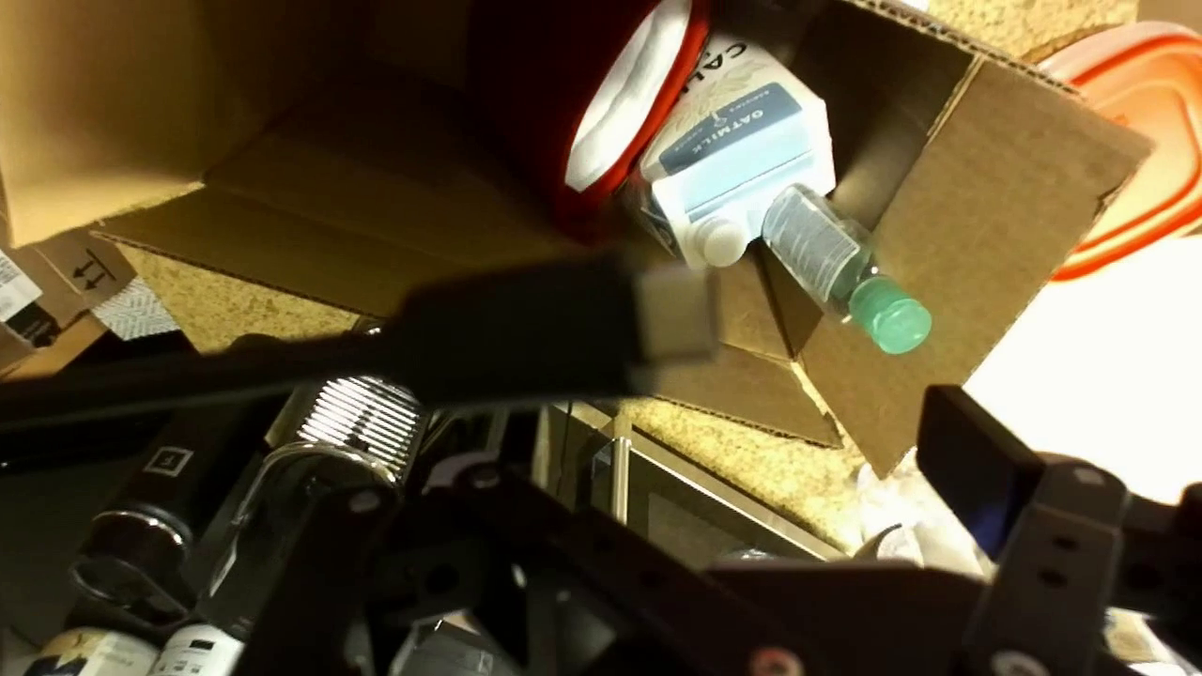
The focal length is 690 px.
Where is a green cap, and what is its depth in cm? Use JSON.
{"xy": [890, 315], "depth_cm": 27.1}
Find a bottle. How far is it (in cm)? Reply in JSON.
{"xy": [815, 240], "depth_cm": 31.8}
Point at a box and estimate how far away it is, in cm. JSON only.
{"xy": [256, 123], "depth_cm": 36.0}
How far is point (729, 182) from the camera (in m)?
0.347
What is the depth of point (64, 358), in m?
0.846
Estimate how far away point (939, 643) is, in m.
0.083
